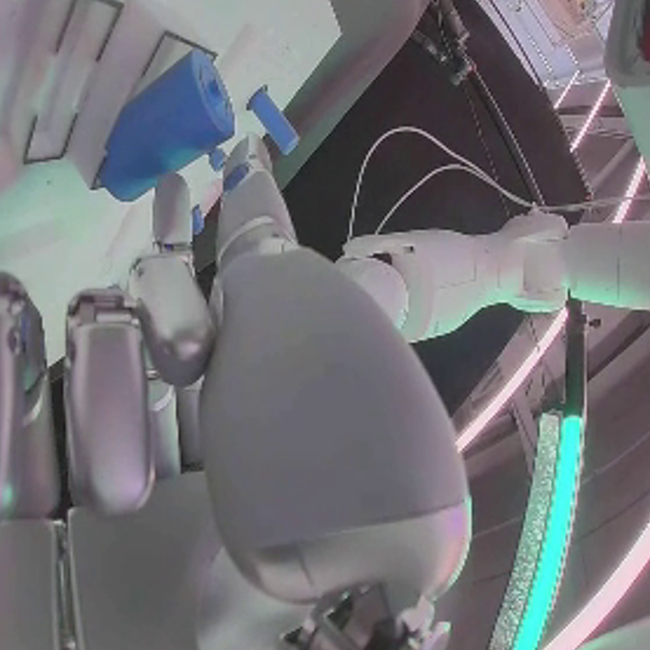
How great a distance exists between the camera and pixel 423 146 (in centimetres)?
67.7

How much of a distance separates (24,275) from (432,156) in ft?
2.50

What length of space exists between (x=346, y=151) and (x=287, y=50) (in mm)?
520

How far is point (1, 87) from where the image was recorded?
0.05 metres

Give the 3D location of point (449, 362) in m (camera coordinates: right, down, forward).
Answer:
(0.463, 0.115, 1.167)

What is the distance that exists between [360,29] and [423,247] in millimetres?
216

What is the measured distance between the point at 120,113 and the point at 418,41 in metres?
0.74

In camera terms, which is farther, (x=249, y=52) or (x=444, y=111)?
(x=444, y=111)

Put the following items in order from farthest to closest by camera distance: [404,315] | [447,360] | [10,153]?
[447,360] → [404,315] → [10,153]

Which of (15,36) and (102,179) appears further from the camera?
(102,179)

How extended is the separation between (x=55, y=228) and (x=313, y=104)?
0.34m

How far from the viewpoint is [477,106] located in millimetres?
620

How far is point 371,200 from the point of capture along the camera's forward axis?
740 millimetres

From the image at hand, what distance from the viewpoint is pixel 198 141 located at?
101mm

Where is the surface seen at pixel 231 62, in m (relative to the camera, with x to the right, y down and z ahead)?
(-0.049, -0.123, 0.154)

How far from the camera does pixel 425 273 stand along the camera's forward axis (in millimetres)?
381

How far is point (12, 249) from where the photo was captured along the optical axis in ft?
0.32

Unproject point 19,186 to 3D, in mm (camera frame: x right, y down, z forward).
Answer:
(-120, -44, 81)

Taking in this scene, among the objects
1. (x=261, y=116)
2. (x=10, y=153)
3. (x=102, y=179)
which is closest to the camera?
(x=10, y=153)

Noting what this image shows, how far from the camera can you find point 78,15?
51 mm

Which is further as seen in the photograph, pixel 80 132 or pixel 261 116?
pixel 261 116

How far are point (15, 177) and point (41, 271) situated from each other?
0.07 m

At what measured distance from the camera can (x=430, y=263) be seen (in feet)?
1.26
